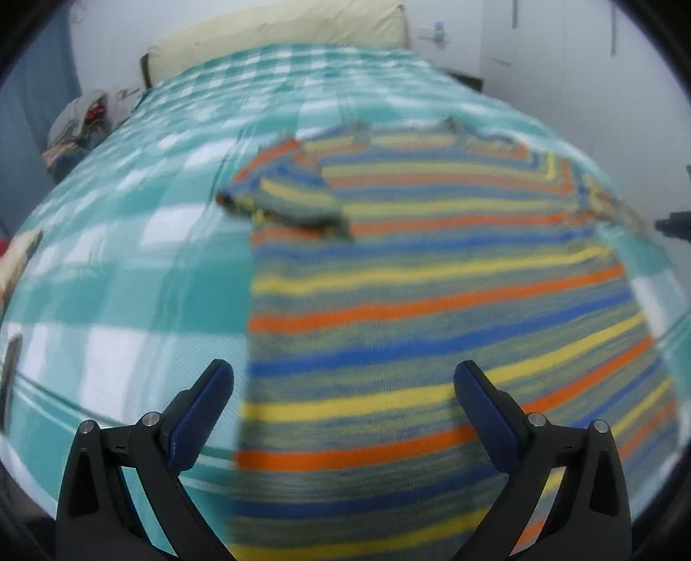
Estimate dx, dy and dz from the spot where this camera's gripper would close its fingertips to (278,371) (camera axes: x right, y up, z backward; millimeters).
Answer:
(-35, -13, -10)

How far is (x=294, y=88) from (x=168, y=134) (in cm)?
45.2

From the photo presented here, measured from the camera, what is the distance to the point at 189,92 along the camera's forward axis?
36.57 inches

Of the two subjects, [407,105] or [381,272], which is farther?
[407,105]

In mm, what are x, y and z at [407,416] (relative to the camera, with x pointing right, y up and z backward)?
(34, -67, -123)

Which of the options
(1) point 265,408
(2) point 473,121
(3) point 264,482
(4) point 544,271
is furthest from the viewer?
(2) point 473,121

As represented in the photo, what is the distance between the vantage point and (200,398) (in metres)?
0.078

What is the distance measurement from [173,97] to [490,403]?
164.6 centimetres

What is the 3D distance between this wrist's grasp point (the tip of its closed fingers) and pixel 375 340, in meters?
0.027

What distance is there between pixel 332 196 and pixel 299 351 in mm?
136

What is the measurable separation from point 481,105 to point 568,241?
49.9 cm

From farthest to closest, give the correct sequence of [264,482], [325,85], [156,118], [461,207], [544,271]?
[156,118] → [325,85] → [461,207] → [544,271] → [264,482]

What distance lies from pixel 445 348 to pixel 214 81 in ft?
4.966

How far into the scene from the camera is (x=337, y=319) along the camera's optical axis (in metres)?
0.159

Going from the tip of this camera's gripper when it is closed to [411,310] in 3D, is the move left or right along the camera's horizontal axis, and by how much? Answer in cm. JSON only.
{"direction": "right", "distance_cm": 4.3}

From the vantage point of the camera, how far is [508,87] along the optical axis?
3.621 feet

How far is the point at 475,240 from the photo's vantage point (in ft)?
0.646

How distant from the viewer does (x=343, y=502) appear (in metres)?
0.098

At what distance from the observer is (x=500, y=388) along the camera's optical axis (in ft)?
0.405

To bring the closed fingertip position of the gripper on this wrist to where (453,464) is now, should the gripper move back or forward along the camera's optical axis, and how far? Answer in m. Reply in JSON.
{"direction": "back", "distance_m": 0.026}

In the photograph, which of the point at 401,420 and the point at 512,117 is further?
the point at 512,117

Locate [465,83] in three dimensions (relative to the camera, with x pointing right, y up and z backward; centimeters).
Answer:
(74.8, 123.0, -112.9)

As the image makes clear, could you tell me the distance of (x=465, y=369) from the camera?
98 millimetres

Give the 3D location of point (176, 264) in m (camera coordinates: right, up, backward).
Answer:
(-0.148, 0.020, -0.207)

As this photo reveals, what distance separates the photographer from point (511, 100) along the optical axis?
3.724 feet

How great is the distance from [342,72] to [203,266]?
109.2 cm
